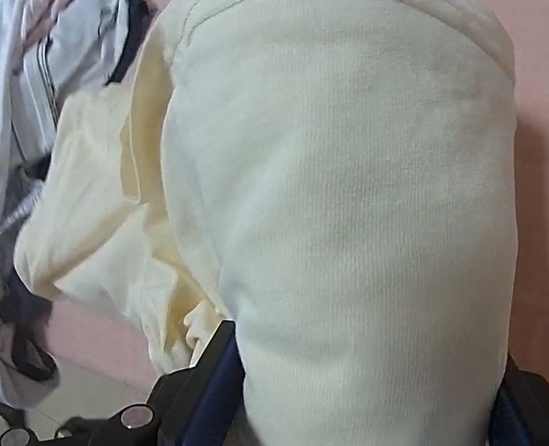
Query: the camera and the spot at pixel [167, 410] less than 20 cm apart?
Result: yes
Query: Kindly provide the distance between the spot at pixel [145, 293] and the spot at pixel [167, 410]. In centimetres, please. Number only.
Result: 15
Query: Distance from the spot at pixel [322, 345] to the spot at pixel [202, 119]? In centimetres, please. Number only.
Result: 6
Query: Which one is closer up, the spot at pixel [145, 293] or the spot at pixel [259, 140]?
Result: spot at pixel [259, 140]
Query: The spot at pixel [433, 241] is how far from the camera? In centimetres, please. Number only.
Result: 8
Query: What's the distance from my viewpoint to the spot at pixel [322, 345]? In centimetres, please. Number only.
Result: 8
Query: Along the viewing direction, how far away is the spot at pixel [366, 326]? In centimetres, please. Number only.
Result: 8
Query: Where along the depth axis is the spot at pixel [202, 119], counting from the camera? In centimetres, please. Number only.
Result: 10
